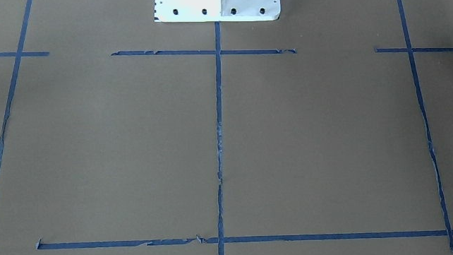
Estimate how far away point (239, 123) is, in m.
0.930
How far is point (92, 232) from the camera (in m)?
0.834
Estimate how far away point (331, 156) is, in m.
0.912
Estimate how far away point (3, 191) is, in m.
0.853
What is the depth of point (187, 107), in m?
0.942
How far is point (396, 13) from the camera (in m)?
1.062
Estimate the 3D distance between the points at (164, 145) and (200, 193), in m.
0.118
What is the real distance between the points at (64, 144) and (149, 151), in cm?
15.7
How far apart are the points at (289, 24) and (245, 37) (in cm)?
9.9
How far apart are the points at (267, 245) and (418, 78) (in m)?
0.477
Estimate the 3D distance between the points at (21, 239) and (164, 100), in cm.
35.7
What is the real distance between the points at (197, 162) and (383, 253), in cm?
36.7
